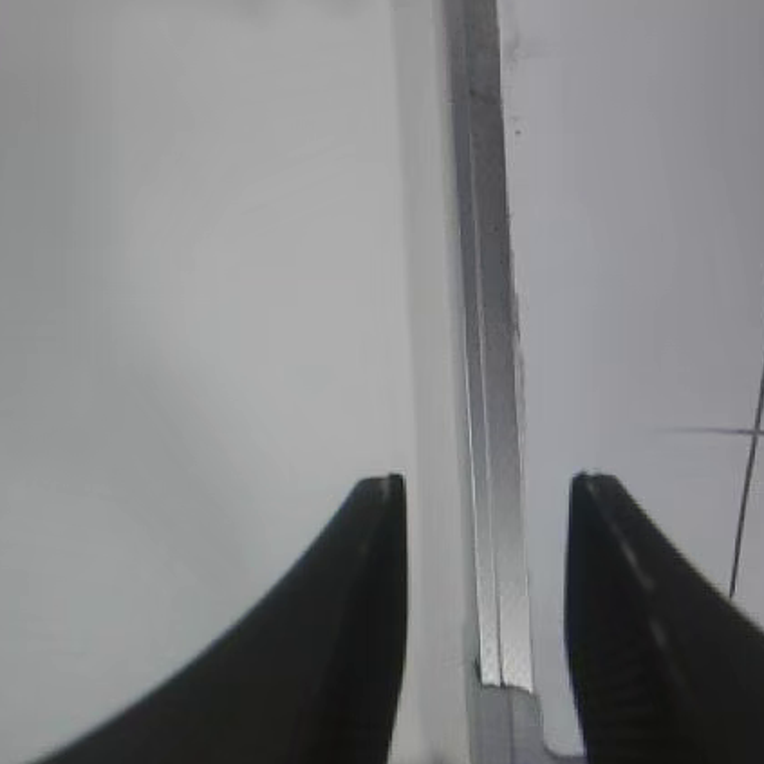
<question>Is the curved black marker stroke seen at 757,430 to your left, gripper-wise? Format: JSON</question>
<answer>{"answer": false}</answer>
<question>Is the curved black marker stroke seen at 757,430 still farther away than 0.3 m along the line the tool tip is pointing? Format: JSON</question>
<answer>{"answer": false}</answer>
